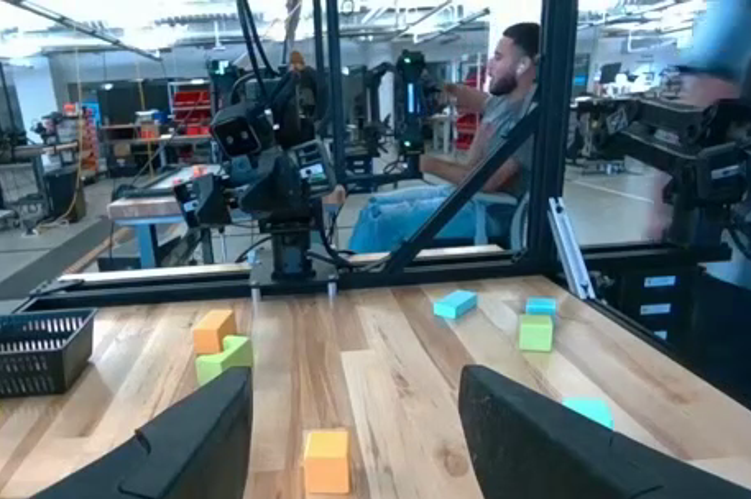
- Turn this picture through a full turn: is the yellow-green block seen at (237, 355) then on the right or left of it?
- Left.
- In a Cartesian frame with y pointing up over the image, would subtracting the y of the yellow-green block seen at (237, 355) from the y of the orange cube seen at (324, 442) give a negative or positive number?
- Negative.
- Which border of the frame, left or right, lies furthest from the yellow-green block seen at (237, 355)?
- Right.
